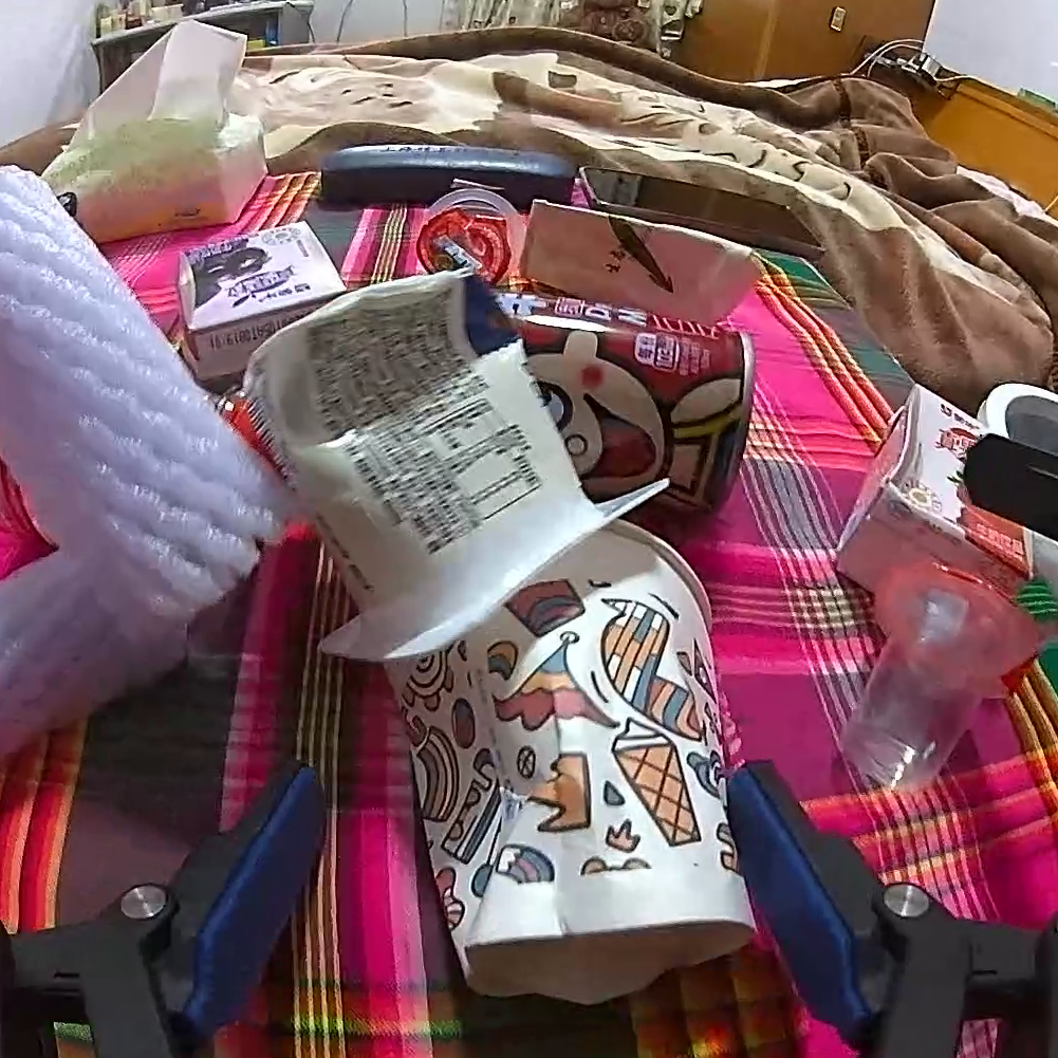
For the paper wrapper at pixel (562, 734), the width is 53 mm.
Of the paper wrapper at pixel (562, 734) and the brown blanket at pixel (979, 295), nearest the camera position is the paper wrapper.
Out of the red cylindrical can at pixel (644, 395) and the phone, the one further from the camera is the phone.
